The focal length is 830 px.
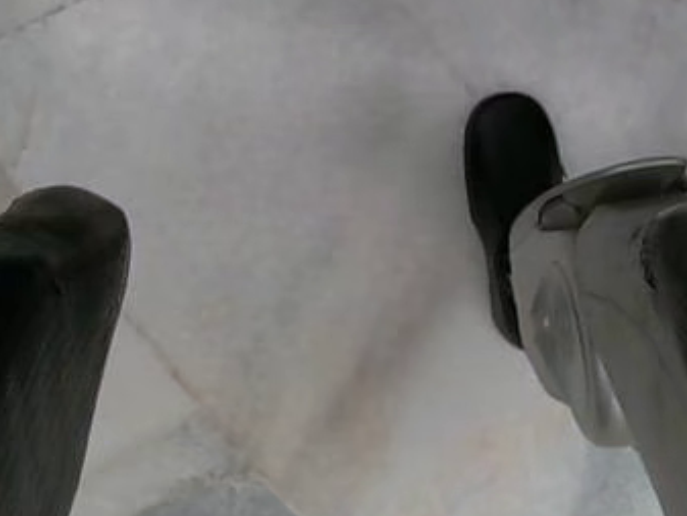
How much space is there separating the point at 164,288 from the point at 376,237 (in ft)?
0.557

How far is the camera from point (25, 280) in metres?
0.072

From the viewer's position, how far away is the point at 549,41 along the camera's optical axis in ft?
1.997

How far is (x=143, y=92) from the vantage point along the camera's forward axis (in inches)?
24.58

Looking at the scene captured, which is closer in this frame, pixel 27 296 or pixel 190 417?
pixel 27 296

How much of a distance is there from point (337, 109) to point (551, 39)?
0.168 m

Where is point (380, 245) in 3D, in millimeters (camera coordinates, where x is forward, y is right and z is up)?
(640, 28, 10)

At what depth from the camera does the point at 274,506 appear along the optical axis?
684 mm

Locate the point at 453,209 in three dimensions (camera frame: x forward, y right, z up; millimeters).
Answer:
(634, 84, 38)

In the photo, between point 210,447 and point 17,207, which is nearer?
point 17,207

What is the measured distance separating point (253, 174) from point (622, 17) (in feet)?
0.986

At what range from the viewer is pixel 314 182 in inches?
24.90

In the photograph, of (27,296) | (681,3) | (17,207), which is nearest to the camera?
(27,296)

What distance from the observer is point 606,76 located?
0.613 m

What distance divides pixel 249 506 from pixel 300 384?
11.0 cm

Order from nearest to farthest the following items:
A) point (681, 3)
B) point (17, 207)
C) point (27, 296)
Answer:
point (27, 296) → point (17, 207) → point (681, 3)

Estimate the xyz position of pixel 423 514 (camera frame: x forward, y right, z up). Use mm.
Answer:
(681, 63, -202)

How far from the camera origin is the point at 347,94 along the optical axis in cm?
61.9

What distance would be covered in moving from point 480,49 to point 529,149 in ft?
0.274

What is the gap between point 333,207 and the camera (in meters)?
0.635

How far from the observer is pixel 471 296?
645 mm

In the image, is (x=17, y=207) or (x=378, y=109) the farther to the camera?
(x=378, y=109)

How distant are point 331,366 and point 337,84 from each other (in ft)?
0.715
